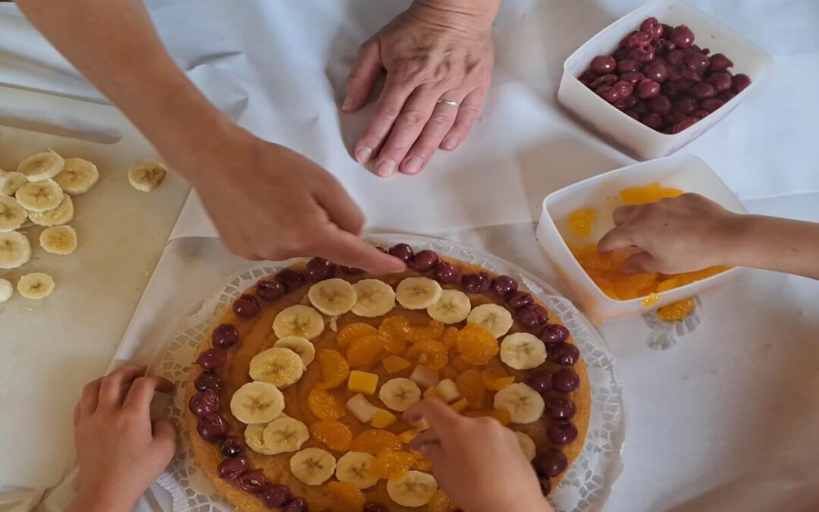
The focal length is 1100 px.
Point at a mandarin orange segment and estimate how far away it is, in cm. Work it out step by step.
Pixel: (375, 441)
Endpoints: (352, 442), (400, 440)
Span in the image = sqrt((400 - 352)^2 + (442 - 440)^2) = 48 px
True span ≈ 3.1 cm
Depth = focal length * true span / span in the image = 1100 * 3.1 / 48 = 71.0 cm
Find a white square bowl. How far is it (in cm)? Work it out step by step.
Pixel: (604, 205)
Endpoints: (553, 265), (716, 174)
Span in the image = sqrt((716 - 553)^2 + (265 - 174)^2) = 187 px
True span ≈ 13.7 cm
Depth = focal length * true span / span in the image = 1100 * 13.7 / 187 = 80.6 cm
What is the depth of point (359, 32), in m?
0.92
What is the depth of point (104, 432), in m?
0.71
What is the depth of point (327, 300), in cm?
76.8
